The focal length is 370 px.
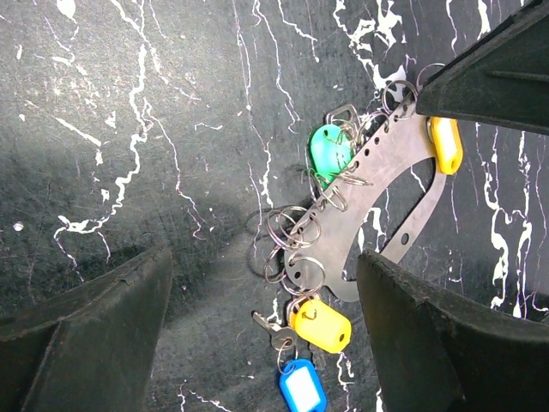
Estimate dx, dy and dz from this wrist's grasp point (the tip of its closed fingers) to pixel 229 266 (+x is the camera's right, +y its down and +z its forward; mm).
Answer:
(-17, 10, 31)

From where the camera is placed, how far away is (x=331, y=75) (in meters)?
0.197

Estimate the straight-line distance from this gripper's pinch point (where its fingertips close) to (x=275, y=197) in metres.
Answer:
0.046

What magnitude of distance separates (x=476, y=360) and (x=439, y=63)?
8.78 inches

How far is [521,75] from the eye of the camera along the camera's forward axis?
0.558 feet

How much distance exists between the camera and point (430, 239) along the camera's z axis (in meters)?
0.260

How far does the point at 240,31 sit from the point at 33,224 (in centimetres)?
11.8

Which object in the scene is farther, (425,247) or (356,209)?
(425,247)

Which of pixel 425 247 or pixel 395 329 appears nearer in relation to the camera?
pixel 395 329

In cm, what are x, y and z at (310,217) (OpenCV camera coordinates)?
(2.0, 0.6, 20.2)

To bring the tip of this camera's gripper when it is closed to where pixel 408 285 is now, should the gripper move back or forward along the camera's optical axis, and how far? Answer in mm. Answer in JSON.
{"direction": "back", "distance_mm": 48}

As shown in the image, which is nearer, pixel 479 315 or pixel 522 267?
pixel 479 315

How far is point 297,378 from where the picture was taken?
20.5cm

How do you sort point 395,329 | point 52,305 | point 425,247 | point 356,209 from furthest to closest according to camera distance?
point 425,247 > point 356,209 > point 395,329 > point 52,305

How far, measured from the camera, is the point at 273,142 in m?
0.184

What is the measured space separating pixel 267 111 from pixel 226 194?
0.147 ft

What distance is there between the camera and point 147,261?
4.81 inches

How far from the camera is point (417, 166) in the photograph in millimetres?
243

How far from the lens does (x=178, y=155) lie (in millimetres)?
160

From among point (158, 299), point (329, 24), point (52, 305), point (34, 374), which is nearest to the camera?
point (34, 374)

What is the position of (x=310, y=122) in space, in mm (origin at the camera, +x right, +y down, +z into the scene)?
(19, -44, 194)

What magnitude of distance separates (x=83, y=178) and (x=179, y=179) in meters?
0.038

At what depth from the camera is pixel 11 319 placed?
0.247 ft

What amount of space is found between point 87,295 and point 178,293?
7.9 cm

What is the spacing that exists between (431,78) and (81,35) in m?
0.176

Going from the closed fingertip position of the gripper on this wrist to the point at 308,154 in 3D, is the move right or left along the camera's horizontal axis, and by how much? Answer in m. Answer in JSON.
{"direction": "right", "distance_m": 0.023}

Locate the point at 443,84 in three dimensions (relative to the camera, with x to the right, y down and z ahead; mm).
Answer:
(86, -62, 189)
